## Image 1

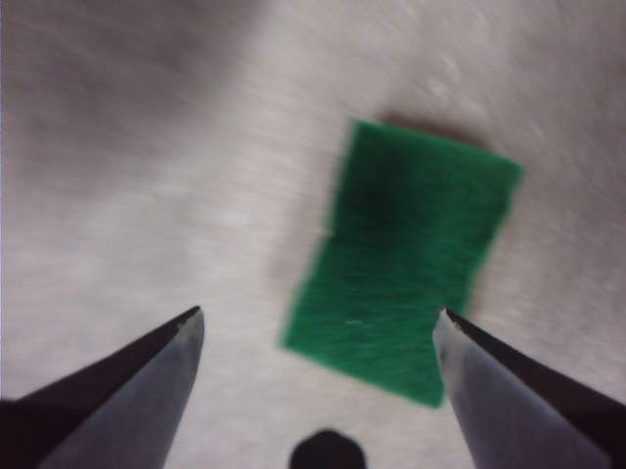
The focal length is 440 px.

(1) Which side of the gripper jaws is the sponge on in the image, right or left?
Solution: right
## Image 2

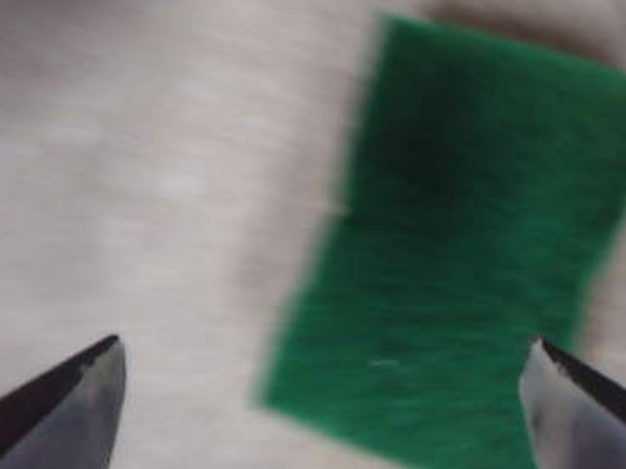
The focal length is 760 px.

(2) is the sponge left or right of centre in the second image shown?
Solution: right
